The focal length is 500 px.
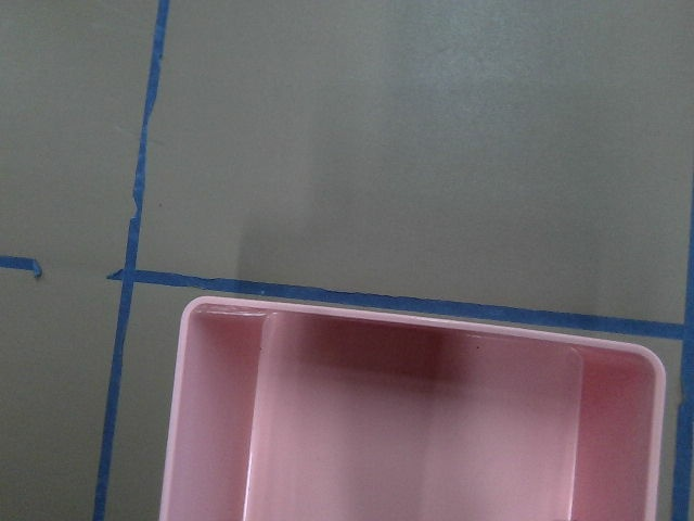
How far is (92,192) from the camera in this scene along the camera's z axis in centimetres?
41.4

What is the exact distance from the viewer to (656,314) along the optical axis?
329 millimetres

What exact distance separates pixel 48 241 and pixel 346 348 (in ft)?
0.88

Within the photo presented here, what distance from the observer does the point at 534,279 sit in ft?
1.13

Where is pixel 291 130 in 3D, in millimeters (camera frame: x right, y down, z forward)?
(-44, -98, 385)

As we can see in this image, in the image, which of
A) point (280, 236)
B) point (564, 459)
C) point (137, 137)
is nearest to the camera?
point (564, 459)

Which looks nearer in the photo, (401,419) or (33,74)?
(401,419)

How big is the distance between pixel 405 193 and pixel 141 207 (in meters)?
0.21

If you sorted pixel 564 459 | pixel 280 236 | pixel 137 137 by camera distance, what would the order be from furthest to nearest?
1. pixel 137 137
2. pixel 280 236
3. pixel 564 459

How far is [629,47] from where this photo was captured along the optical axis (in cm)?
34.3

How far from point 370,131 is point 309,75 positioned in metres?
0.07

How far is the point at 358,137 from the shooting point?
0.38 metres

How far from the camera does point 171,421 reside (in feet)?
0.91

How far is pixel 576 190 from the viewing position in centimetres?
34.3

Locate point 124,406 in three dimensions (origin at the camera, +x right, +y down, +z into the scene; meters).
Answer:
(-0.177, 0.116, 0.395)

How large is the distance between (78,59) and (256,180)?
0.646ft

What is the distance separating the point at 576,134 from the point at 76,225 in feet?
1.29

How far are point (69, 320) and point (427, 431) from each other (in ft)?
0.98

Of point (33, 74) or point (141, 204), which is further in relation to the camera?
point (33, 74)

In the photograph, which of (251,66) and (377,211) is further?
(251,66)

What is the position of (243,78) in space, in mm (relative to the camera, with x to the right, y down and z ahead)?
(-83, -142, 396)

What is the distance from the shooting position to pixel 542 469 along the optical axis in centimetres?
33.1

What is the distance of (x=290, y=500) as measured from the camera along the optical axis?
0.36 meters
